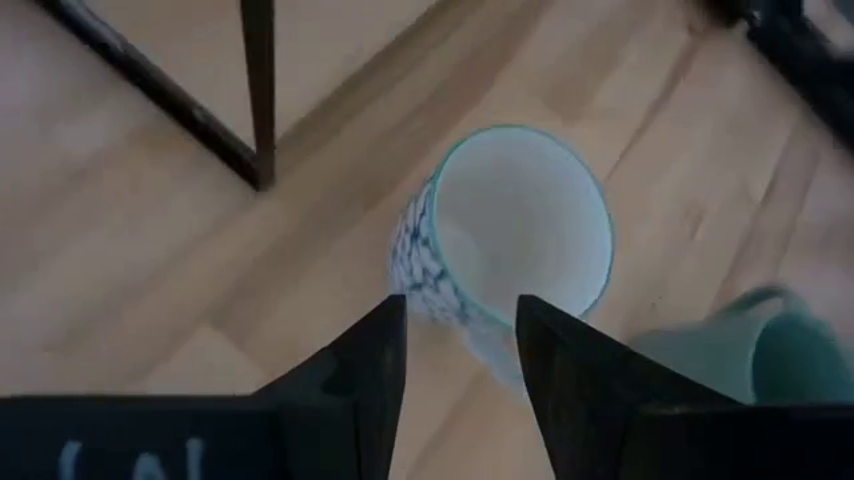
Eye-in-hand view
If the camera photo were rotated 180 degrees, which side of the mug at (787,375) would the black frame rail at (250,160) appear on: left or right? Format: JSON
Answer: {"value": "right"}
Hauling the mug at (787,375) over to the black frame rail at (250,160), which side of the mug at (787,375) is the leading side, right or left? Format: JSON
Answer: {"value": "left"}
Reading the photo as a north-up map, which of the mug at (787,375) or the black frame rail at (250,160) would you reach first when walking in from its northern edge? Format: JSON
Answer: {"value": "the black frame rail"}
